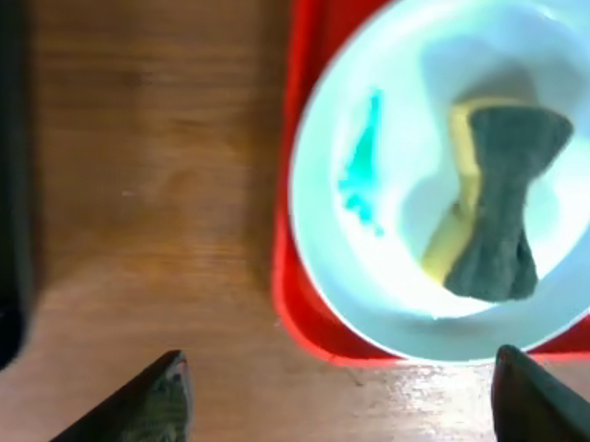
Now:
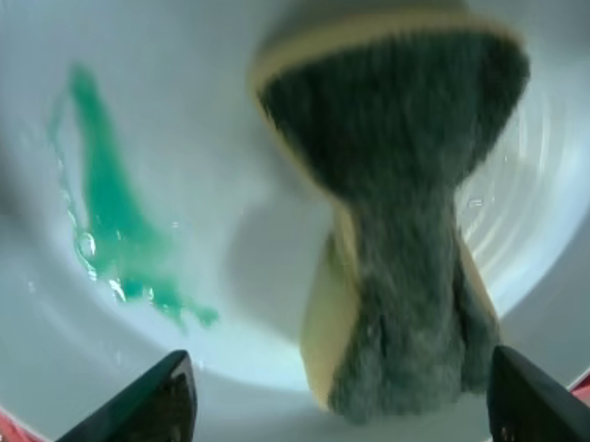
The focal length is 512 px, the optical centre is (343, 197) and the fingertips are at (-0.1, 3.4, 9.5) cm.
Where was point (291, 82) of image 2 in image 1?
[482, 112]
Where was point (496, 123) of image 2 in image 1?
[553, 153]
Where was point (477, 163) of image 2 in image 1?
[546, 170]
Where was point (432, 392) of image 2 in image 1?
[498, 287]
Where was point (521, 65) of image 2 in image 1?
[572, 130]
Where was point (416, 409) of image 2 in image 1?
[488, 293]
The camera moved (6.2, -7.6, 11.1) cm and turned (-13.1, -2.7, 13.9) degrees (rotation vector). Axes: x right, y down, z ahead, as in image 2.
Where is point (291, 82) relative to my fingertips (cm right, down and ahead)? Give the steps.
Match in image 1: (482, 112)
Lens distortion: small
With the camera's turn undone = (482, 112) rotated by (13.1, 2.7, -13.9) degrees = (478, -54)
Shift in x = 478 - 291 = 187 px
Pixels from centre = 478 - 343 = 135 px
Depth = (focal length * move right - pixels from centre * move ahead) / shift = (512 * 6.2 - 135 * 11.1) / 187 = (3174.4 - 1498.5) / 187 = 1675.9 / 187 = 9.0 cm
Right of the camera = (x - centre x) * depth / focal length = (291 - 343) * 9.0 / 512 = -0.9 cm
Down from the camera = (y - centre y) * depth / focal length = (82 - 197) * 9.0 / 512 = -2.0 cm
Offset = (right, down, depth) - fingertips = (-0.9, -2.0, 9.0) - (-0.1, 3.4, 9.5) = (-0.8, -5.4, -0.5) cm
Between the fingers? no
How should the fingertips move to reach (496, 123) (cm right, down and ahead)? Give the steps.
Match in image 1: (553, 153)
Lens distortion: small
With the camera's turn undone = (553, 153) rotated by (13.1, 2.7, -13.9) degrees = (562, -28)
Shift in y = -28 - 123 = -151 px
Pixels from centre = -28 - 197 = -225 px
Depth = (focal length * move down - pixels from centre * move ahead) / shift = (512 * (-7.6) - (-225) * 11.1) / (-151) = (-3891.2 - (-2497.5)) / (-151) = -1393.7 / (-151) = 9.2 cm
Right of the camera = (x - centre x) * depth / focal length = (496 - 343) * 9.2 / 512 = 2.7 cm
Down from the camera = (y - centre y) * depth / focal length = (123 - 197) * 9.2 / 512 = -1.3 cm
Offset = (right, down, depth) - fingertips = (2.7, -1.3, 9.2) - (-0.1, 3.4, 9.5) = (2.8, -4.7, -0.3) cm
Between the fingers? no
